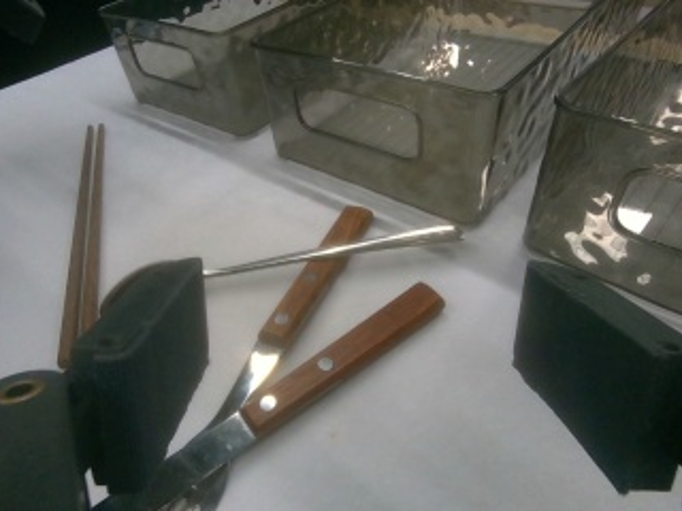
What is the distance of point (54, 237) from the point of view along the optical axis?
0.28 m

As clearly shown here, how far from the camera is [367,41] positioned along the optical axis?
359 mm

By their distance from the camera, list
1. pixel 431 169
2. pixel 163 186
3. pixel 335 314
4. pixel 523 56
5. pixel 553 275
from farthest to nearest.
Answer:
pixel 523 56
pixel 163 186
pixel 431 169
pixel 335 314
pixel 553 275

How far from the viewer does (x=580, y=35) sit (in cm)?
25.2

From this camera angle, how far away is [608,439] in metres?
0.08

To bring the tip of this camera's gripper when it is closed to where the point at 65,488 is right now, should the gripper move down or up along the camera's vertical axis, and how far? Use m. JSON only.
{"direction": "down", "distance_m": 0.016}

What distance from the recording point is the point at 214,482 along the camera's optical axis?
0.16 m

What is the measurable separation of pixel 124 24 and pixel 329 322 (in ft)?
0.95

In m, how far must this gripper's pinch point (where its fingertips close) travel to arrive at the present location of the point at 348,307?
0.11

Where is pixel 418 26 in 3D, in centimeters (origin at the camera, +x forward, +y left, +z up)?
(41.1, -6.8, 20.2)

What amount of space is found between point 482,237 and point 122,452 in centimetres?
21.3

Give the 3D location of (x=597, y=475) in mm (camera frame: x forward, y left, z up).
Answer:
(159, -86, -74)

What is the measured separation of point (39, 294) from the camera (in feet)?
0.79

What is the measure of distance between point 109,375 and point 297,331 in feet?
0.47

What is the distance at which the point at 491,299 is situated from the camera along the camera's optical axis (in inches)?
8.50

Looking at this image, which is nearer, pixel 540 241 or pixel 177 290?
pixel 177 290

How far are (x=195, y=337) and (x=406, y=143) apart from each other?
18.2 centimetres

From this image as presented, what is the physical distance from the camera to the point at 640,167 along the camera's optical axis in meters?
0.17

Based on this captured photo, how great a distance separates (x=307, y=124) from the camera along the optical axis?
0.28 m

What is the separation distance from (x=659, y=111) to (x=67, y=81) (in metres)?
0.51

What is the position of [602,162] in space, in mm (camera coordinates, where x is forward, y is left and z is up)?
(182, -100, 36)

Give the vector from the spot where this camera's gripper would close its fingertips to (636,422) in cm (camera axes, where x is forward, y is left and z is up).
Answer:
(-4.2, -4.0, -1.8)

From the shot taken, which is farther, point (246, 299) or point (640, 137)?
point (246, 299)

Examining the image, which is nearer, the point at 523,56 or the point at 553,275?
the point at 553,275

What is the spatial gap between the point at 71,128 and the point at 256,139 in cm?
17.1

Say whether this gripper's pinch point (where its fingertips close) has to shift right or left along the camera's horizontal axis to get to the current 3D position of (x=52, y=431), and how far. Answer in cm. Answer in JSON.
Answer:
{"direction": "left", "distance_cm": 3.7}

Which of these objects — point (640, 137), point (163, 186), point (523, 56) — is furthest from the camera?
point (523, 56)
